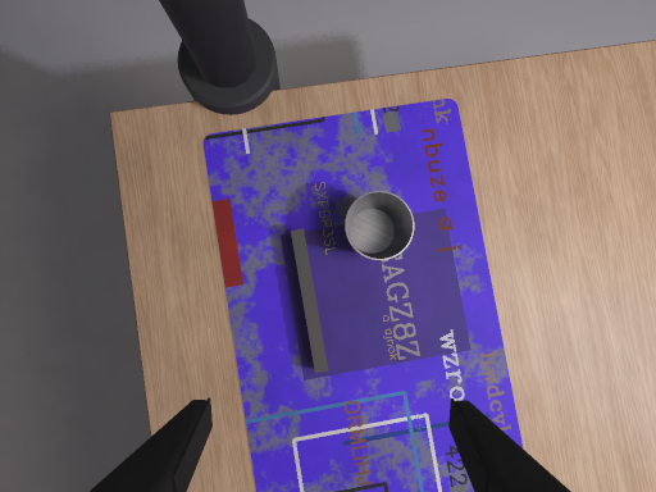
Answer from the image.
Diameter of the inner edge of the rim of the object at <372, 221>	0.06 m
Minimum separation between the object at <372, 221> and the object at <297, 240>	0.04 m
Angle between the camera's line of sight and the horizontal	85 degrees
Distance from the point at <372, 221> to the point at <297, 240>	0.07 m
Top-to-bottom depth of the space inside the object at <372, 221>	0.05 m
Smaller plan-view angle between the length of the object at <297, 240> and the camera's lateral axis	80 degrees
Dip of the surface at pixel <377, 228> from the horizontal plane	0 degrees
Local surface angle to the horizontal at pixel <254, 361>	0 degrees
